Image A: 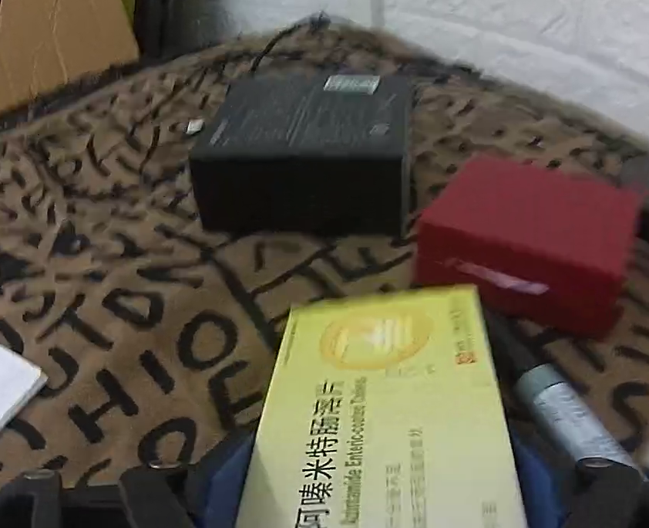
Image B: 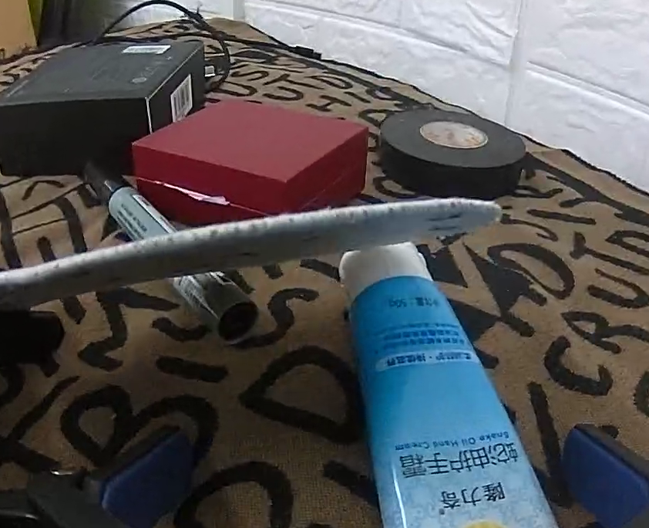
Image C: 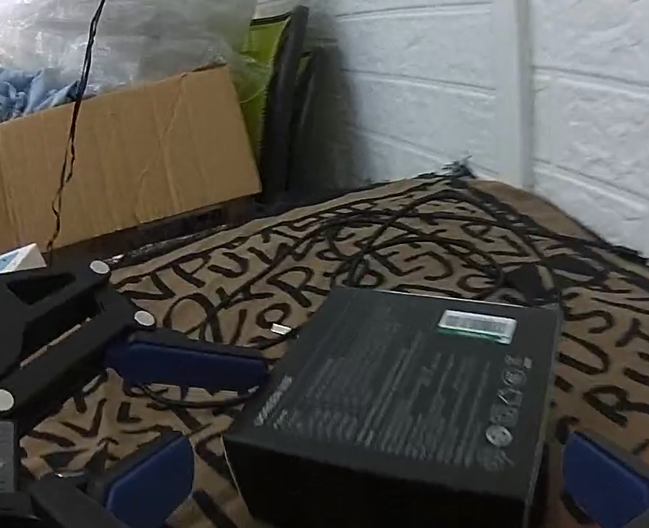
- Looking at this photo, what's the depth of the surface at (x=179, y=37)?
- Approx. 61.1 cm.
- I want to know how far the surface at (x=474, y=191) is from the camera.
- Approx. 41.2 cm.
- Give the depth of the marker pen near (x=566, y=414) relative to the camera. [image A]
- Approx. 14.6 cm.
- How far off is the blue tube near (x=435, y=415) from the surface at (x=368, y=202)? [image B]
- Approx. 12.8 cm.
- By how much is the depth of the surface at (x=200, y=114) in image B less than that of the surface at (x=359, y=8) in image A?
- 24.3 cm.
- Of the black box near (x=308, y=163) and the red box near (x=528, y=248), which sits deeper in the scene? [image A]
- The black box.
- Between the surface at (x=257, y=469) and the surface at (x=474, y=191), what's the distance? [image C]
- Approx. 30.6 cm.
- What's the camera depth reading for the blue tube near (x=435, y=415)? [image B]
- Approx. 12.1 cm.
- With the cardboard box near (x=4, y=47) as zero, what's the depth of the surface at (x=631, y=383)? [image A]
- Approx. -34.4 cm.
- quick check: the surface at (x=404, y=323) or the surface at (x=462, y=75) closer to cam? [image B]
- The surface at (x=404, y=323).
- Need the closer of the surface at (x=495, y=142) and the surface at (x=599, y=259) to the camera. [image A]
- The surface at (x=599, y=259).
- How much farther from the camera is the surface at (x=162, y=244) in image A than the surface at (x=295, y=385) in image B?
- 9.8 cm.
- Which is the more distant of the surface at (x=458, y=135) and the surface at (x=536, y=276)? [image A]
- The surface at (x=458, y=135).
